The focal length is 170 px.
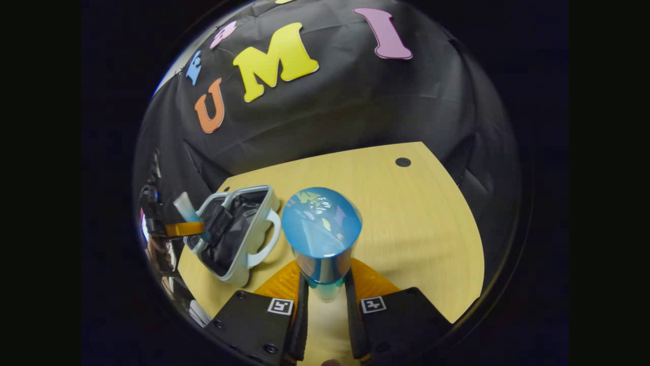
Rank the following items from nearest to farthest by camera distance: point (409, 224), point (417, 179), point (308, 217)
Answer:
point (308, 217) < point (409, 224) < point (417, 179)

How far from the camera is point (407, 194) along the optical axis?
1.196 ft

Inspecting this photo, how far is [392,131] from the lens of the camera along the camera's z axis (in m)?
0.546

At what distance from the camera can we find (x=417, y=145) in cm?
53.5

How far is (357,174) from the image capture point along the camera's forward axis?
488 mm

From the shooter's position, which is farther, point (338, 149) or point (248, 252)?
point (338, 149)

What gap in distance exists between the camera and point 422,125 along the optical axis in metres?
0.504

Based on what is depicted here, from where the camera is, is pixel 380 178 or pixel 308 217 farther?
pixel 380 178

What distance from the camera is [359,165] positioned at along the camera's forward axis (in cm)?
52.2

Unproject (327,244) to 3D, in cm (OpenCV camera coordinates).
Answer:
(0.1, 2.7, 6.2)

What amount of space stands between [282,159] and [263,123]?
211 mm

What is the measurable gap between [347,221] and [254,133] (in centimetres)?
71.3

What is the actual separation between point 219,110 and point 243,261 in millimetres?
758

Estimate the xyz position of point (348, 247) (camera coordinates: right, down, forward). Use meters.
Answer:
(0.009, 0.029, 0.061)

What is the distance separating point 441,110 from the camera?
0.439 m

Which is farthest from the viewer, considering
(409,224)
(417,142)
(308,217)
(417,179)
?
(417,142)

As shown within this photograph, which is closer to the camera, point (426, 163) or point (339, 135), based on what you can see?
point (426, 163)

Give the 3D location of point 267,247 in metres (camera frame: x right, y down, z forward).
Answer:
(-0.123, 0.148, 0.300)

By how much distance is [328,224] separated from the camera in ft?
0.219

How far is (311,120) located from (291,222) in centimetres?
57.2

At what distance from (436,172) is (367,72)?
42.2cm

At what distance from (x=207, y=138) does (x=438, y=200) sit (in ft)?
3.597

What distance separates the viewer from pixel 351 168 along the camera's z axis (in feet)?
1.728
